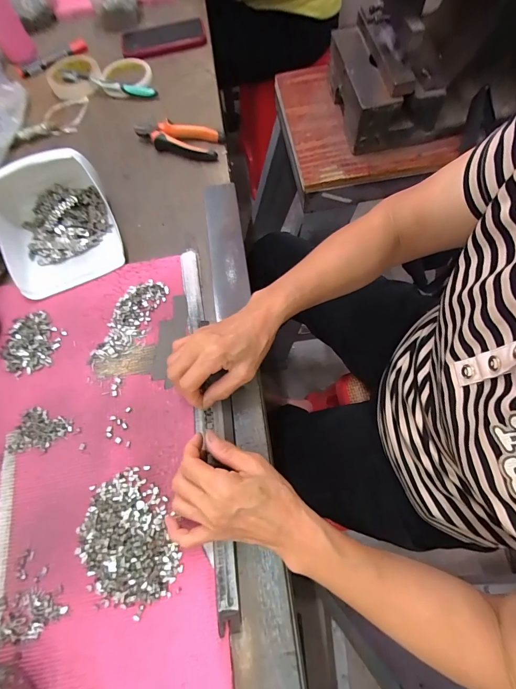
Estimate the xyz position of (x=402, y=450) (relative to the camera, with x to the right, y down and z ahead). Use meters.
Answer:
(0.189, 0.139, 0.436)

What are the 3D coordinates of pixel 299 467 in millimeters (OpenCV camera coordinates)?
(73, 216, 587)

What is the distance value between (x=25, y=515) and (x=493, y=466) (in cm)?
45.0

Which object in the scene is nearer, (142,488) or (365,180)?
(142,488)

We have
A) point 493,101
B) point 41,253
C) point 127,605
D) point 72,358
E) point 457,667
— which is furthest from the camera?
point 493,101

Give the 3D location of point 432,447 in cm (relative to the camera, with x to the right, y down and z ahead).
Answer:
(20.3, 11.9, 38.7)

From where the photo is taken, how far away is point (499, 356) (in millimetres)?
257

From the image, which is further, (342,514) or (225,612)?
(342,514)

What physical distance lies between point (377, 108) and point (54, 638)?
2.479ft

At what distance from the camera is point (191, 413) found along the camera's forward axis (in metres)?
0.381

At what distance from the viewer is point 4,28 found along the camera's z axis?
633 millimetres

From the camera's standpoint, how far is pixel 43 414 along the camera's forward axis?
39.3 cm

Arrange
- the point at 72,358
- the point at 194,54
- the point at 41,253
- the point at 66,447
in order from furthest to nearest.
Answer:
the point at 194,54 → the point at 41,253 → the point at 72,358 → the point at 66,447

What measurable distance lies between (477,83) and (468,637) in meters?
0.712

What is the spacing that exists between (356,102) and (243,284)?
1.065 feet

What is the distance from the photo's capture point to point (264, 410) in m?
0.391

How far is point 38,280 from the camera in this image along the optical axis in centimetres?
46.1

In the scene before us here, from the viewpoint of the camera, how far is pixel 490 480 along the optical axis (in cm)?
25.8

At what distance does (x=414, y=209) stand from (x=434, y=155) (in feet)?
0.918

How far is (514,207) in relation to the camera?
0.251 metres

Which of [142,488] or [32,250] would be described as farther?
[32,250]

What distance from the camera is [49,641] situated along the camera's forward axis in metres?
0.314

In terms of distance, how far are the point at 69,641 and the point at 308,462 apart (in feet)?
1.274
